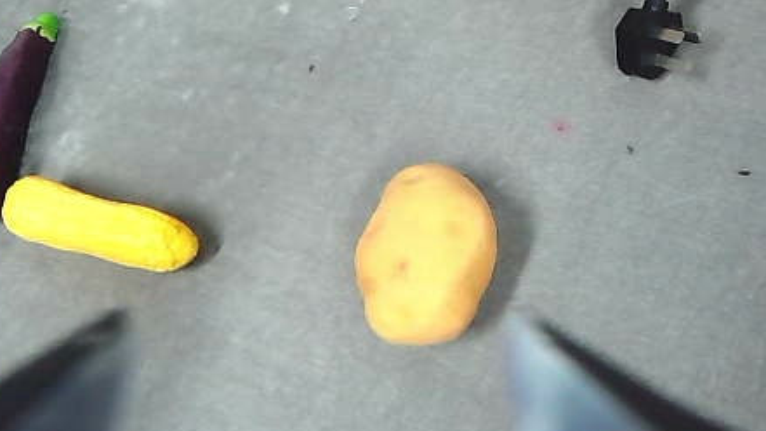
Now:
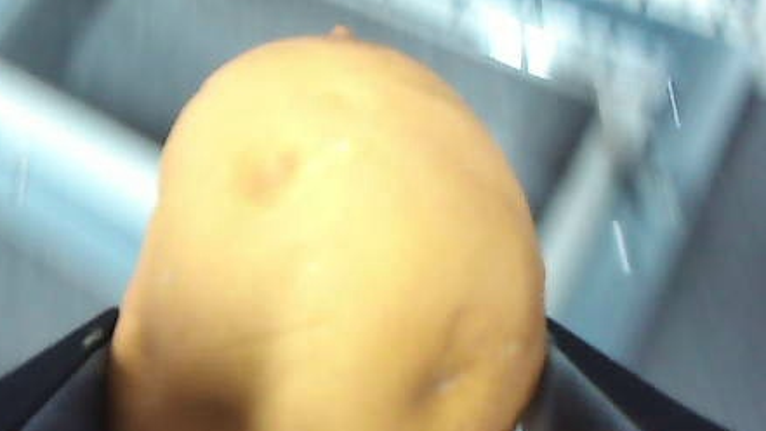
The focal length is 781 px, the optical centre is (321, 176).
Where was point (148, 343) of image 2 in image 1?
moved
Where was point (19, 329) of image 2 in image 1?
[114, 161]
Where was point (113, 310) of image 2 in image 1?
on the gripper
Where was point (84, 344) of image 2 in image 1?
on the gripper
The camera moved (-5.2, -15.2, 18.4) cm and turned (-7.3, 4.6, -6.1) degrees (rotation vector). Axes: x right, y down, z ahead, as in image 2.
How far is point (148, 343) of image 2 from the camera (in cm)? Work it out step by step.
In image 1: it moved, so can't triangulate
Estimated depth: about 9.8 cm
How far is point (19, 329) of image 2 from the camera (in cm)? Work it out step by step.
In image 1: (114, 161)
Lens distortion: small
With the camera's turn undone = (114, 161) rotated by (7.3, -4.6, 6.1) degrees = (51, 33)
Shift in y = 33 - 329 = -296 px
Pixels from centre = 33 - 176 = -143 px
Depth = (focal length * move down - pixels from centre * move ahead) / shift = (781 * (-15.2) - (-143) * 18.4) / (-296) = (-11871.2 - (-2631.2)) / (-296) = -9240 / (-296) = 31.2 cm
